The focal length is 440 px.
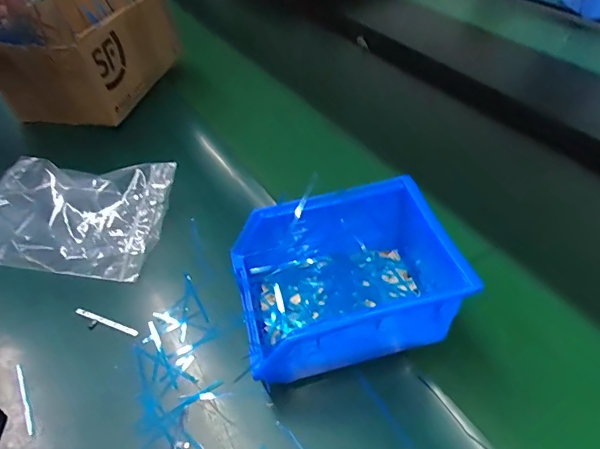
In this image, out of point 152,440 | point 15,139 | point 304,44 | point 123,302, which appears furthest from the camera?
point 304,44

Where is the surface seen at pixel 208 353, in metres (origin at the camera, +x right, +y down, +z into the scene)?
(-0.067, 0.094, 0.316)

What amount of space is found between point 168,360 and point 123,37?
46.4 cm

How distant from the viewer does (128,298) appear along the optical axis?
1.157 ft

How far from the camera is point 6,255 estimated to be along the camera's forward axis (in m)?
0.397

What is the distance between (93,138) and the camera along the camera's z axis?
0.619m

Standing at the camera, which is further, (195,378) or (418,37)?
(418,37)

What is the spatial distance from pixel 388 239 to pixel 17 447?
291mm

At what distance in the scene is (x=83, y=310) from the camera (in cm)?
34.6

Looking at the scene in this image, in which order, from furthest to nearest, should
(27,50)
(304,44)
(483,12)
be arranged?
(304,44), (483,12), (27,50)

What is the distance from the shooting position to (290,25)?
39.78 inches

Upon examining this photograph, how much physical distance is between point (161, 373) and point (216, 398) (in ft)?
0.155

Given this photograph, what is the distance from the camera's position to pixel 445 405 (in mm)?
273

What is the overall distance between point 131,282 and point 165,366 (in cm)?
8.8

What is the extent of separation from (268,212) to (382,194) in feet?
0.278

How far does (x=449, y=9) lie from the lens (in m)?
0.879

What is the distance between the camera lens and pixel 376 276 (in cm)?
32.7

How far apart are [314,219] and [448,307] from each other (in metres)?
0.112

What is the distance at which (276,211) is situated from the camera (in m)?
0.312

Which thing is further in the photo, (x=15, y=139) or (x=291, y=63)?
(x=291, y=63)

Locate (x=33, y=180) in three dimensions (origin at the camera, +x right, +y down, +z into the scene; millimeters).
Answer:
(-267, -44, 438)

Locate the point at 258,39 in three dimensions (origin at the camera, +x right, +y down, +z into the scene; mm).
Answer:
(-92, -404, 961)
